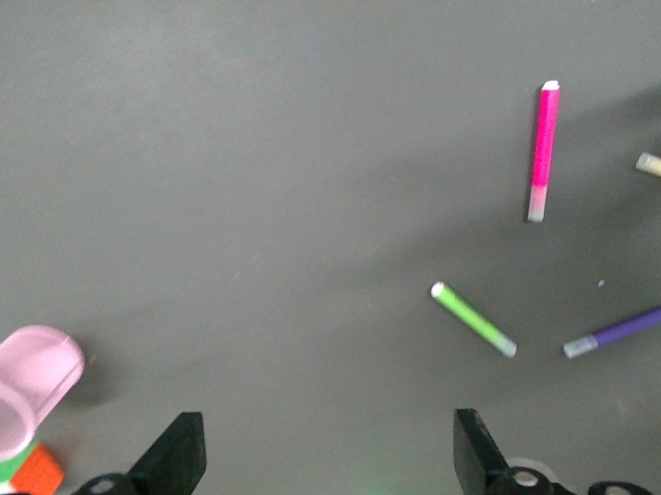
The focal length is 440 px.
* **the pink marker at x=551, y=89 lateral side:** right
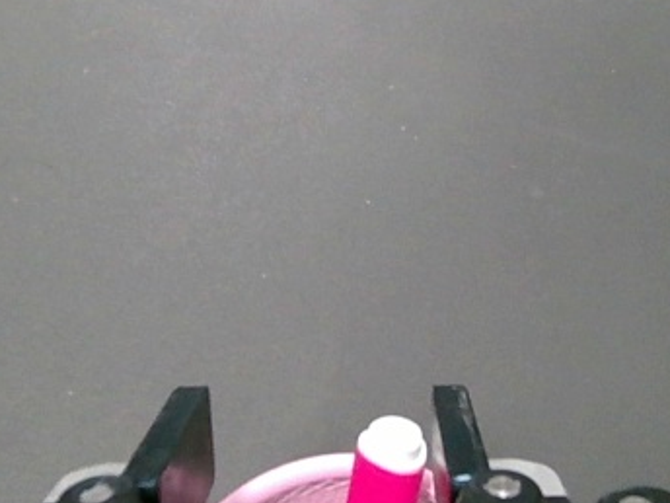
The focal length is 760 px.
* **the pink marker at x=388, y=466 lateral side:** right
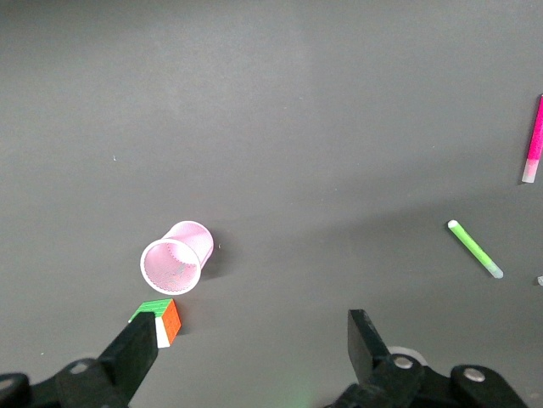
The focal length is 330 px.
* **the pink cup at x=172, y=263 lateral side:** left
